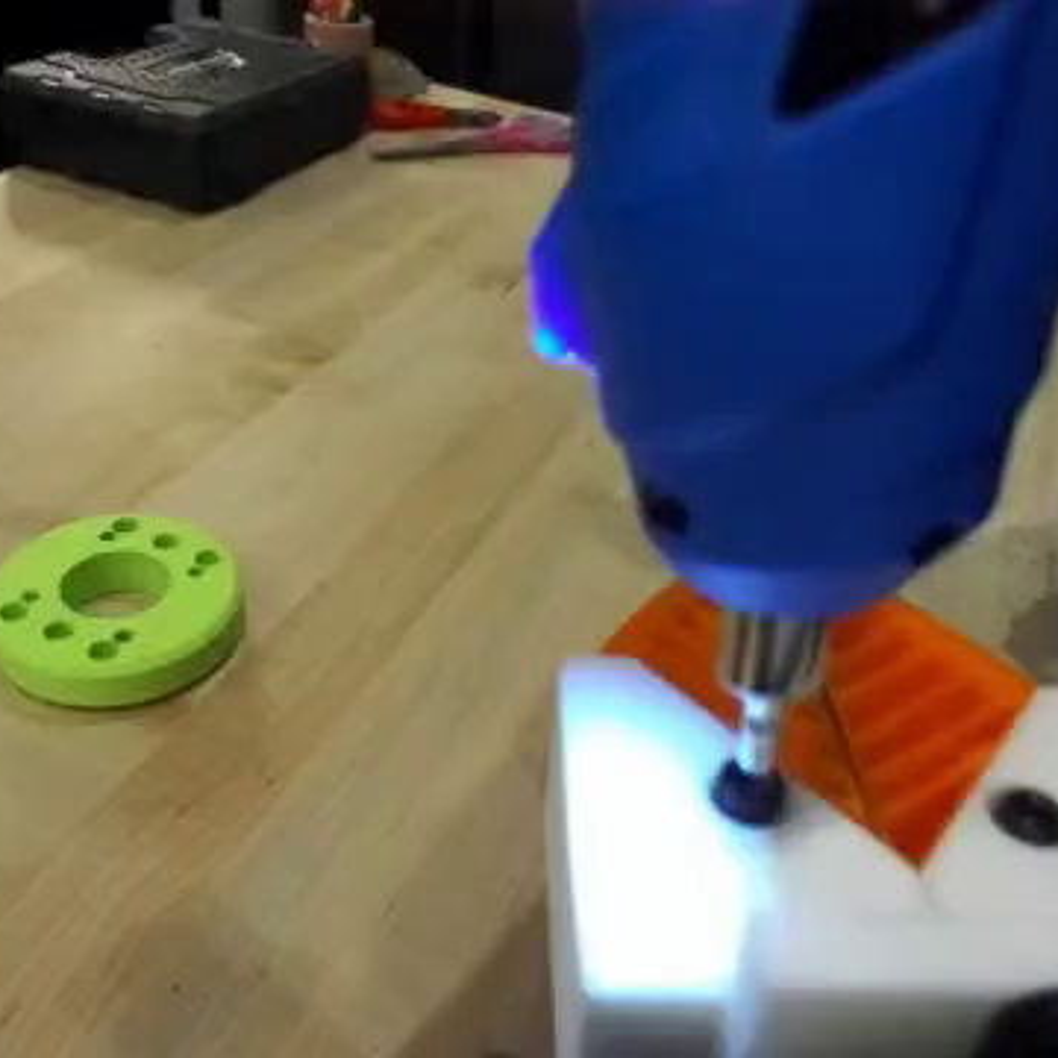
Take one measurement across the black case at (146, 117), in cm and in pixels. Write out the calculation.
True span ≈ 26.0 cm
Opposite edges: (4, 117), (365, 117)
Apparent span = 365 − 4 = 361 px
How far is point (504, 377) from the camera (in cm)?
57.7
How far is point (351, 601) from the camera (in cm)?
42.2
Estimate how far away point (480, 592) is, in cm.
43.6
